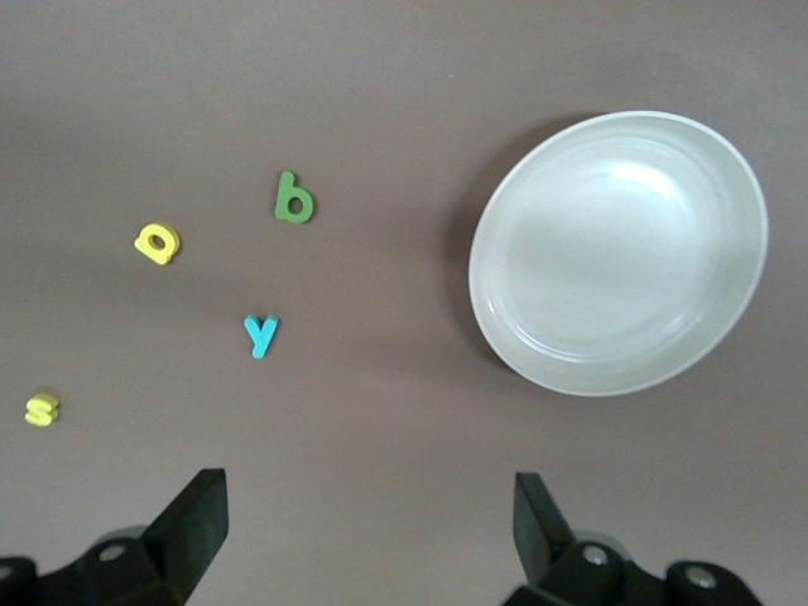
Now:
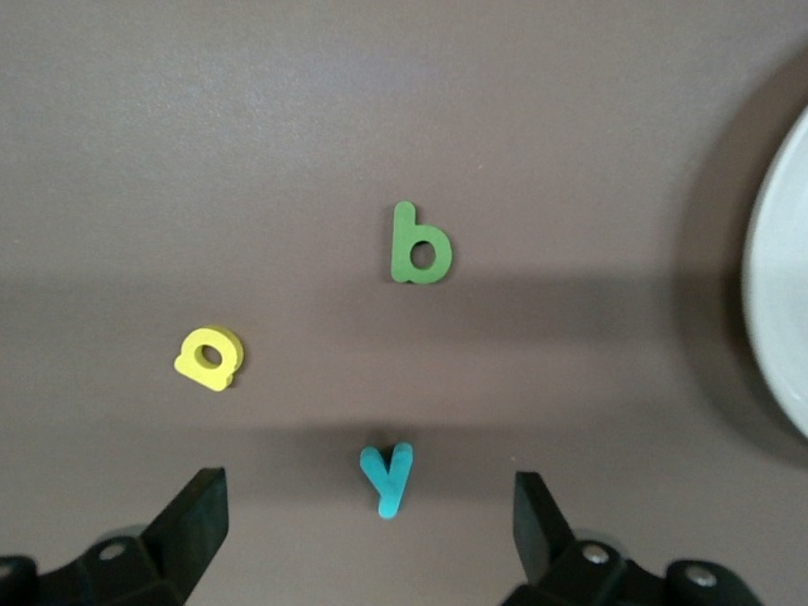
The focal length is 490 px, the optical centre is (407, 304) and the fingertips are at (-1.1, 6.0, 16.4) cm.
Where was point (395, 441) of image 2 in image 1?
[268, 313]
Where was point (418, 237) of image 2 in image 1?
[293, 195]
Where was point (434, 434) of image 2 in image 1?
[292, 313]
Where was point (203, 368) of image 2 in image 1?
[153, 248]
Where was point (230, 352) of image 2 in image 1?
[171, 242]
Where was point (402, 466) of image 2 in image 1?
[269, 329]
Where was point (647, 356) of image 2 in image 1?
[422, 270]
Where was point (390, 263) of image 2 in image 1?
[275, 206]
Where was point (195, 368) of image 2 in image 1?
[147, 247]
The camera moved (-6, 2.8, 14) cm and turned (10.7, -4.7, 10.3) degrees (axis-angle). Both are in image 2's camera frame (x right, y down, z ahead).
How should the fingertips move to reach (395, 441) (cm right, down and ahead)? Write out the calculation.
Same point in image 1: (268, 313)
Lens distortion: small
Corrected for the turn = (268, 313) rotated by (-10.7, 4.7, -10.3) degrees = (320, 426)
Disparity in x = 320 − 395 = -75 px
Pixels from centre = 320 − 407 = -87 px
Depth = (focal length × move right − pixels from centre × move ahead) ÷ disparity = (490 × (-6) − (-87) × 14) ÷ (-75) = (-2940 − (-1218)) ÷ (-75) = -1722 ÷ (-75) = 23.0 cm
Right of the camera = (x − centre x) × depth ÷ focal length = (395 − 407) × 23.0 ÷ 490 = -0.6 cm
Down from the camera = (y − centre y) × depth ÷ focal length = (441 − 304) × 23.0 ÷ 490 = 6.4 cm
From the fingertips = (right, down, depth) − fingertips = (-0.6, 6.4, 23.0) − (-1.1, 6.0, 16.4) = (0.5, 0.4, 6.6) cm
Between the fingers? no
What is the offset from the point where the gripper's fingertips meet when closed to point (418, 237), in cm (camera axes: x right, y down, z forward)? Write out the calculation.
Same point in image 1: (293, 195)
Lens distortion: small
Corrected for the turn = (293, 195) rotated by (-10.7, 4.7, -10.3) degrees = (328, 306)
Disparity in x = 328 − 418 = -90 px
Pixels from centre = 328 − 407 = -79 px
Depth = (focal length × move right − pixels from centre × move ahead) ÷ disparity = (490 × (-6) − (-79) × 14) ÷ (-90) = (-2940 − (-1106)) ÷ (-90) = -1834 ÷ (-90) = 20.4 cm
Right of the camera = (x − centre x) × depth ÷ focal length = (418 − 407) × 20.4 ÷ 490 = 0.5 cm
Down from the camera = (y − centre y) × depth ÷ focal length = (237 − 304) × 20.4 ÷ 490 = -2.8 cm
From the fingertips = (right, down, depth) − fingertips = (0.5, -2.8, 20.4) − (-1.1, 6.0, 16.4) = (1.6, -8.8, 4.0) cm
Between the fingers? no
